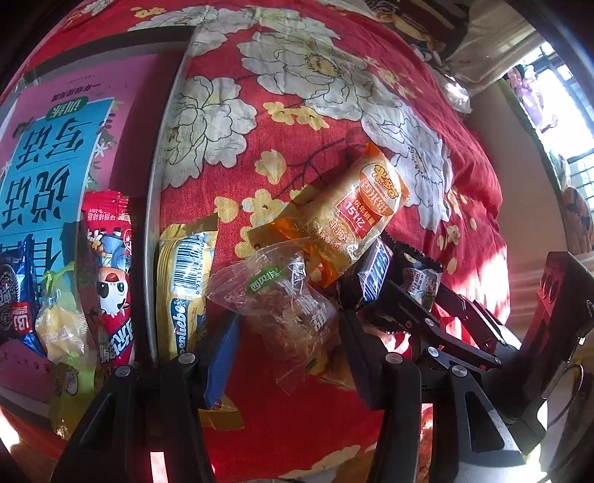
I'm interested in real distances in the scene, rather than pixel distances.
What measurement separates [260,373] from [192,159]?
0.135m

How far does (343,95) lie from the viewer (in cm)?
17.2

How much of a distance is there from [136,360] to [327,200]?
0.128 m

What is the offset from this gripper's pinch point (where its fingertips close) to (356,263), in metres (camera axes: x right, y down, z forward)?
(0.039, -0.029, 0.003)

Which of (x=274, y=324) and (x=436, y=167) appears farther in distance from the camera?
(x=436, y=167)

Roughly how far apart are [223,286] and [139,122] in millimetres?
128

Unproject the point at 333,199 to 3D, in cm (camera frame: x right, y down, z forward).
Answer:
(2.3, -3.1, 12.4)

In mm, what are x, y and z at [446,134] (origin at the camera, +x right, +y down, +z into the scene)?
(205, -160, 223)

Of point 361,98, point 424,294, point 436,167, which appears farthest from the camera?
point 436,167

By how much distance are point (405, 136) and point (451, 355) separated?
0.189 metres

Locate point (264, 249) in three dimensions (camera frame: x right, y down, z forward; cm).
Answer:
(-1.4, -0.3, 11.7)

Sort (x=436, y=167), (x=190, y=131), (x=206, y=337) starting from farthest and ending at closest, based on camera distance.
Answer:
1. (x=436, y=167)
2. (x=190, y=131)
3. (x=206, y=337)

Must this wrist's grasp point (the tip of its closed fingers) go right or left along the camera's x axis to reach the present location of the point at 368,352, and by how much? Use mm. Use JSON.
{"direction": "right", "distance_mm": 30}

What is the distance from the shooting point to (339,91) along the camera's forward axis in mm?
172

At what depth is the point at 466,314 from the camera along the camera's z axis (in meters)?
0.148

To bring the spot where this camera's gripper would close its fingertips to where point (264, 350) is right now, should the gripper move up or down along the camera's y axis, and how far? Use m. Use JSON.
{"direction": "down", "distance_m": 0.020}

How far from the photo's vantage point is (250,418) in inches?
4.33

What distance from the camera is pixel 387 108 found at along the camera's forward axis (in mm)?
174

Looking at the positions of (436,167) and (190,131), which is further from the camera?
(436,167)

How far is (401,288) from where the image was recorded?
0.488ft

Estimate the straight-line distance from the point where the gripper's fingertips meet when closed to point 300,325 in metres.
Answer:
0.029

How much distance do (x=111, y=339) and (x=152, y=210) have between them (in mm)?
62

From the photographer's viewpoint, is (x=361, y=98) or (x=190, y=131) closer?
(x=190, y=131)

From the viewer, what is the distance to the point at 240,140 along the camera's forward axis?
0.134m

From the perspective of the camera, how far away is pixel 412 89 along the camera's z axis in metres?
0.244

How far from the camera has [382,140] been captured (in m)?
0.165

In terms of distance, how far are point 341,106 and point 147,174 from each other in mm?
160
